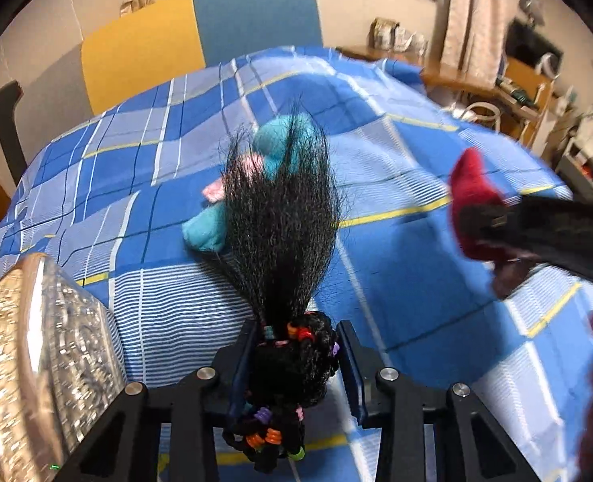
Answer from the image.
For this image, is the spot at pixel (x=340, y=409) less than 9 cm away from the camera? no
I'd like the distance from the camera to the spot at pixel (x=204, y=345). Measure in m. around 0.150 m
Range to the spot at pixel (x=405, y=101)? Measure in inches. around 13.2 in
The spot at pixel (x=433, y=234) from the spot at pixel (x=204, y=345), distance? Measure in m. around 0.212 m
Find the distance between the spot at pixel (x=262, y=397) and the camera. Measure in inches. around 3.4 in
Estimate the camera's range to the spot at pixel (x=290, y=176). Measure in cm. around 12.7 cm
